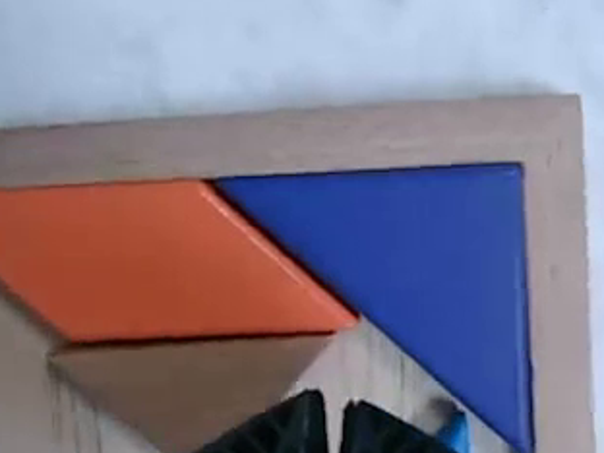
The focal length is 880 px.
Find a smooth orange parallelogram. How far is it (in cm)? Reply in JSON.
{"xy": [115, 260], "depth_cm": 15.2}
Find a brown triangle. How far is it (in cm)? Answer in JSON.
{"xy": [188, 390], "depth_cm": 15.8}
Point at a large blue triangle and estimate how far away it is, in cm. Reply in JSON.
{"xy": [421, 248], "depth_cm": 14.7}
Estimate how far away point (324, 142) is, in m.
0.14
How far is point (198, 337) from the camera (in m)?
0.16
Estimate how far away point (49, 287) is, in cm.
15.4
